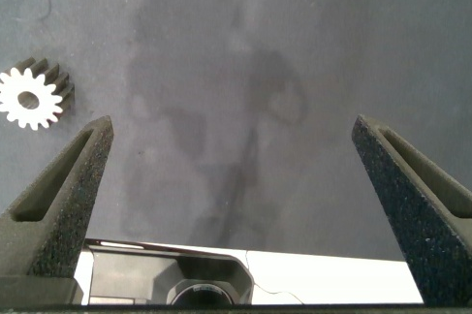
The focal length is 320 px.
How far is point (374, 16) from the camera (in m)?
0.251
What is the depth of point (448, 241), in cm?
7.4
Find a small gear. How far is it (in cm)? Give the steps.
Pixel: (35, 99)
Opposite edges: (4, 112), (67, 75)
Size in pixels = sqrt((67 - 4)^2 + (112 - 75)^2) = 73 px
True size ≈ 5.4 cm
Distance = focal length * true size / size in pixels = 320 * 5.4 / 73 = 23.7 cm
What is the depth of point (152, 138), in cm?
29.4
